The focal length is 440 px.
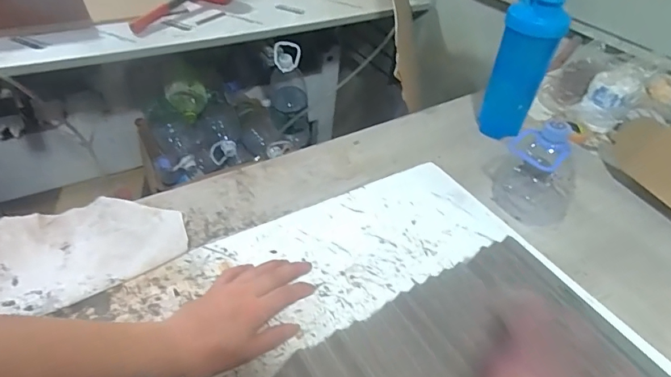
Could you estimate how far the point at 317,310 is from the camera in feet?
1.530

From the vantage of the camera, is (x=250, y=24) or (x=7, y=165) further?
(x=7, y=165)

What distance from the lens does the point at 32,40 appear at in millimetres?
948

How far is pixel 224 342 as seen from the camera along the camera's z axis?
38.8 cm

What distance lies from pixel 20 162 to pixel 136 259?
1.176 meters

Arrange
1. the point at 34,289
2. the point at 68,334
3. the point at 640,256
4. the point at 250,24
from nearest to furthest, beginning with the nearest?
the point at 68,334
the point at 34,289
the point at 640,256
the point at 250,24

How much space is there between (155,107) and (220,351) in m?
1.064

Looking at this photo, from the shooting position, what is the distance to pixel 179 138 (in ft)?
4.467

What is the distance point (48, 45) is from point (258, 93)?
2.524ft

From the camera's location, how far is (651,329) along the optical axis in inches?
19.23

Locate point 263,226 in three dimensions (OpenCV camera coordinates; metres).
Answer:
(-0.090, 0.048, 0.551)

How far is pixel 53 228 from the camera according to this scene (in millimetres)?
515

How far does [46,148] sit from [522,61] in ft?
4.497

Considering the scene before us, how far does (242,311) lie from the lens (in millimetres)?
415

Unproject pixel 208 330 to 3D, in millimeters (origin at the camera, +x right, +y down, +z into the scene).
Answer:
(-112, 125, 388)

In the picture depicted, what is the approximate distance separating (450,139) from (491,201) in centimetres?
15.1

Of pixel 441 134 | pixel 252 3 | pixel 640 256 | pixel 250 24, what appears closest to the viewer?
pixel 640 256

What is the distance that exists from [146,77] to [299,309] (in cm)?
110.5

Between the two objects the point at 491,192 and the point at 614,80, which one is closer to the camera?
the point at 491,192

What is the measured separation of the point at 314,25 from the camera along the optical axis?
117.8 centimetres

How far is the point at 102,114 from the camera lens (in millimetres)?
1369

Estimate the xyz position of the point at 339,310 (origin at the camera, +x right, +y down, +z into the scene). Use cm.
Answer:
(0.4, 13.0, 46.9)

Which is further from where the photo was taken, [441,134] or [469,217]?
[441,134]
